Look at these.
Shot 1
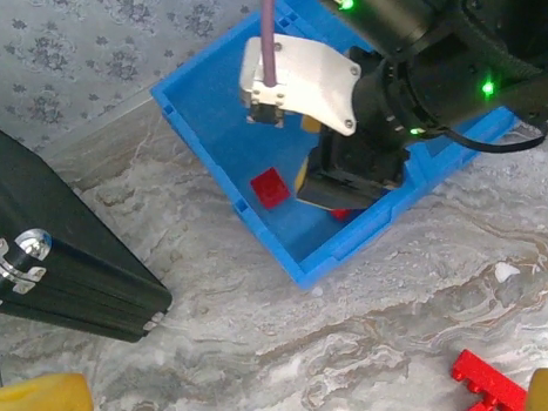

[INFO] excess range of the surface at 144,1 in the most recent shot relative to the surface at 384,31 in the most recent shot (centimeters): 33
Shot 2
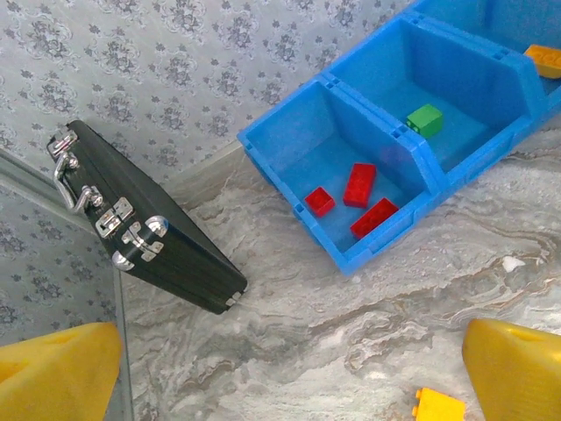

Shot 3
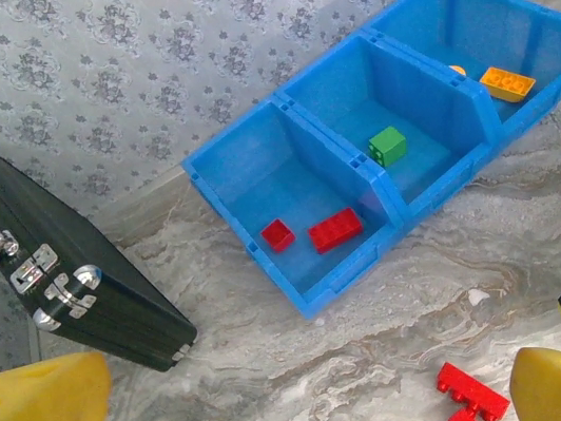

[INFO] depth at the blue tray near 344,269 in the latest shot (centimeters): 45
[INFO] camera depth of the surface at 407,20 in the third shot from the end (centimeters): 22
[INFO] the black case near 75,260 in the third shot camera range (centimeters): 36
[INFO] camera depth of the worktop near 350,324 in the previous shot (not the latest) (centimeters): 42
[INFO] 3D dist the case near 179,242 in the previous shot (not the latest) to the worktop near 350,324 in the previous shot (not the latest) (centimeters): 23
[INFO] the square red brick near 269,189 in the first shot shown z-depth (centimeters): 49
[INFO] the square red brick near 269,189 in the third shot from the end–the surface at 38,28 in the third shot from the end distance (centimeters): 32
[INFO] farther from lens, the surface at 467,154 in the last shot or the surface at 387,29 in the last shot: surface at 387,29 in the last shot
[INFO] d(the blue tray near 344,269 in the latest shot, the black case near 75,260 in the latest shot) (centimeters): 26
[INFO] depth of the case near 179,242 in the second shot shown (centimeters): 36
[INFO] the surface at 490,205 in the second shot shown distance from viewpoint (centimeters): 43
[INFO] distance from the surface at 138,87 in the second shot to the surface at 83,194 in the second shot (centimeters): 26
